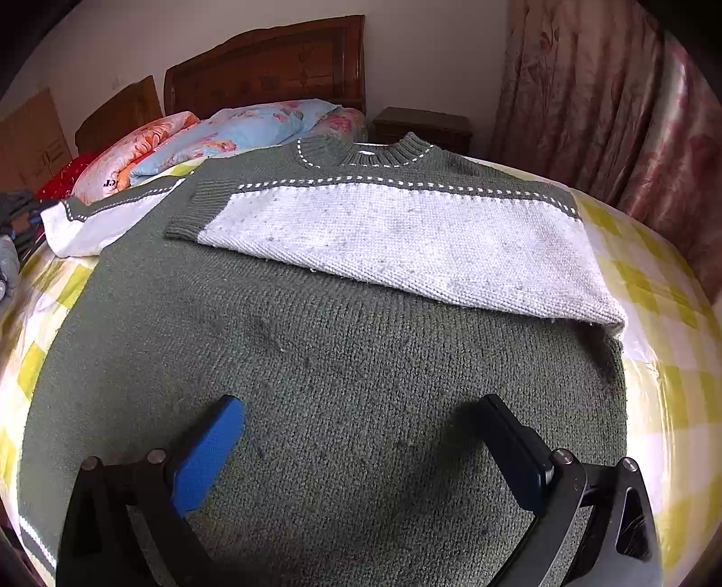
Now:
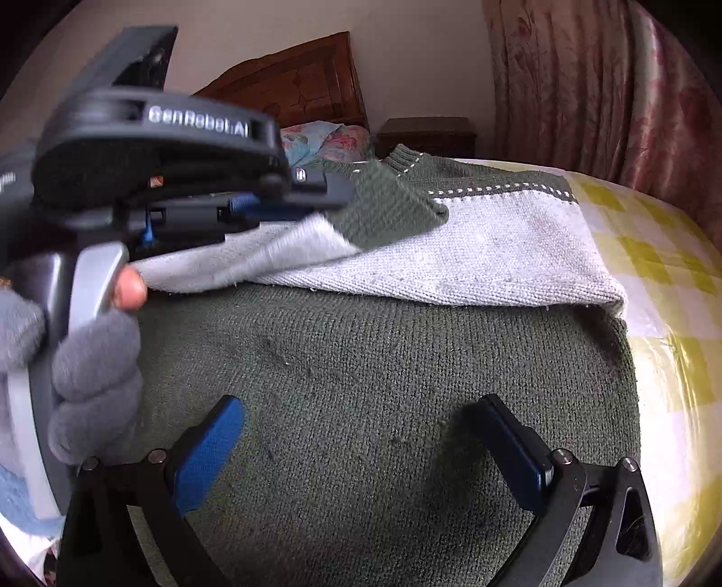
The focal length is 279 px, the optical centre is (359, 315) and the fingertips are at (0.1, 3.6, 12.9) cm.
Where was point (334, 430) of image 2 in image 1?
[334, 429]
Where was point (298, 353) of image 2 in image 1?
[295, 339]
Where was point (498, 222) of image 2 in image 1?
[508, 227]
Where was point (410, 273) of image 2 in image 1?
[421, 266]
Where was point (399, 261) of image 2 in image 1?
[408, 251]
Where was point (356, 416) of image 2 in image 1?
[358, 415]
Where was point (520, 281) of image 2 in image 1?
[530, 291]
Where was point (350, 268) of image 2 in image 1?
[356, 252]
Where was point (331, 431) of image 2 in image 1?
[330, 430]
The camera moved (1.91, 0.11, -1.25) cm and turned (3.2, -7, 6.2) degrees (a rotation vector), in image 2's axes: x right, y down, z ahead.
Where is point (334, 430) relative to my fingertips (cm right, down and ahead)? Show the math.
In image 1: (334, 429)
Lens distortion: small
Without the rotation = (334, 429) rotated by (-3.2, 7, -6.2) degrees = (382, 448)
Disparity in x = 382 - 334 = 48 px
Pixels from centre = 382 - 359 = 23 px
Depth = (focal length * move right - pixels from centre * move ahead) / disparity = (279 * 1.91 - 23 * (-1.25)) / 48 = (532.89 - (-28.75)) / 48 = 561.64 / 48 = 11.7 cm
Right of the camera ~ -1.1 cm
Down from the camera ~ 5.1 cm
From the fingertips = (right, down, depth) - fingertips = (-1.1, 5.1, 11.7) - (0.1, 3.6, 12.9) = (-1.2, 1.5, -1.2) cm
Between the fingers? maybe
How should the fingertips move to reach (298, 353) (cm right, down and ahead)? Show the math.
In image 1: (295, 339)
Lens distortion: small
Without the rotation = (295, 339) rotated by (-3.2, 7, -6.2) degrees = (333, 359)
Disparity in x = 333 - 298 = 35 px
Pixels from centre = 333 - 359 = -26 px
Depth = (focal length * move right - pixels from centre * move ahead) / disparity = (279 * 1.91 - (-26) * (-1.25)) / 35 = (532.89 - 32.5) / 35 = 500.39 / 35 = 14.3 cm
Right of the camera = (x - centre x) * depth / focal length = (298 - 359) * 14.3 / 279 = -3.1 cm
Down from the camera = (y - centre y) * depth / focal length = (353 - 315) * 14.3 / 279 = 1.9 cm
From the fingertips = (right, down, depth) - fingertips = (-3.1, 1.9, 14.3) - (0.1, 3.6, 12.9) = (-3.2, -1.7, 1.4) cm
Between the fingers? no
